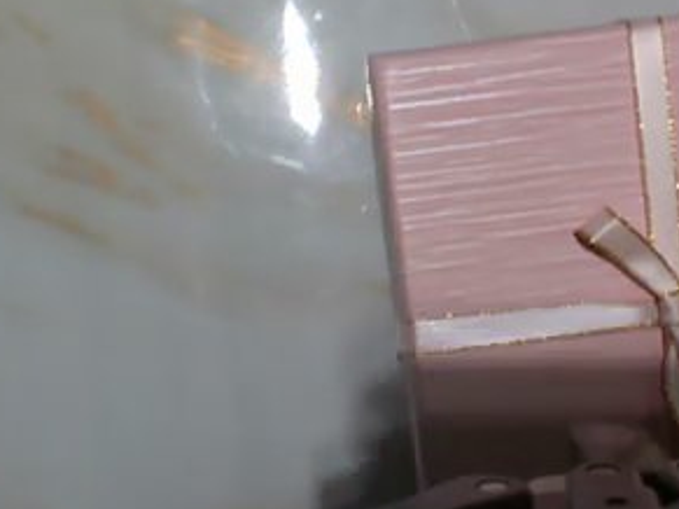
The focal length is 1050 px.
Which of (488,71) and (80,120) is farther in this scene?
(80,120)

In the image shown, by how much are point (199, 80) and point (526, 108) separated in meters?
0.123

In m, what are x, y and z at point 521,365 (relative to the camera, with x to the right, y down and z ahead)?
(0.049, 0.030, 0.280)

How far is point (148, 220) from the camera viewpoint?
1.158ft

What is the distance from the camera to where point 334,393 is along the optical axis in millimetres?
356

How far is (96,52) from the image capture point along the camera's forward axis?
0.350 m

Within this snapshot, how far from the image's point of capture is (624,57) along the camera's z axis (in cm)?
27.2

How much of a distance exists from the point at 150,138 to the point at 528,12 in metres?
0.133

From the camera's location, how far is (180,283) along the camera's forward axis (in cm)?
35.4

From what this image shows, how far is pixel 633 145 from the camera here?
0.899 feet

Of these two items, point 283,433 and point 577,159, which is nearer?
point 577,159

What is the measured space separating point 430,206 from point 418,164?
0.038ft

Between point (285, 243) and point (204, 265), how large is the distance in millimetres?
28

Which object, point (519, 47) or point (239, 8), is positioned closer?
point (519, 47)

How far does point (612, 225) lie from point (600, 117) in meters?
0.030

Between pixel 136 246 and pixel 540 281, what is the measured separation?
14.1 centimetres

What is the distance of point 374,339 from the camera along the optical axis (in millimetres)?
355

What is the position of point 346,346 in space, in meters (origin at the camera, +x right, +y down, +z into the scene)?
(0.002, 0.031, 0.355)

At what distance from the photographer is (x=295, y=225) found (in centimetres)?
35.3

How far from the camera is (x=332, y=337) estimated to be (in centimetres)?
35.5

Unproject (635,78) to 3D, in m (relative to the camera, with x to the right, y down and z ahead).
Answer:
(0.078, -0.047, 0.273)
